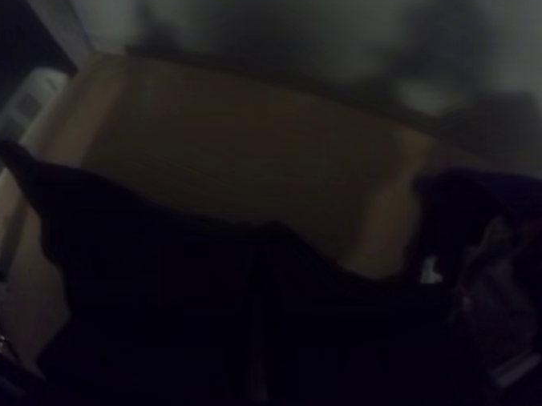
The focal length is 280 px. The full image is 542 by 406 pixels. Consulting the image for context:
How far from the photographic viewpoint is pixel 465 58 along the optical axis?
1.046 feet

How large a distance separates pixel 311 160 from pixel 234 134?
0.131 m

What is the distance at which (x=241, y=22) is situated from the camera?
0.494 m

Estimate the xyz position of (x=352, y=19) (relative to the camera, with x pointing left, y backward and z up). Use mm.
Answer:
(-142, -375, 305)

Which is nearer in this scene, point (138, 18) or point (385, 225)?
point (385, 225)

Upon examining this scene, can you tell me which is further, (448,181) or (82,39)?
(82,39)

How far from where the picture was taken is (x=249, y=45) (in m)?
0.550

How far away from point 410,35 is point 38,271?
0.801m

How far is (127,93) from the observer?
20.32 inches

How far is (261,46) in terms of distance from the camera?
0.539 m

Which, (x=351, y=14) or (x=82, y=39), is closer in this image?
(x=351, y=14)

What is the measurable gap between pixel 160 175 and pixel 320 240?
10.46 inches

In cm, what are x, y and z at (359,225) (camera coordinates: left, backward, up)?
(-11.4, -34.5, -3.1)

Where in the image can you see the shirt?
[116, 245]

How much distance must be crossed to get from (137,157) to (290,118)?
0.273 m

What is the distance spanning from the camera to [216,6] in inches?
18.54

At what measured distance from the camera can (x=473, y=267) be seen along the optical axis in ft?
0.572

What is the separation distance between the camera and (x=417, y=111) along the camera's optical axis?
1.600 ft
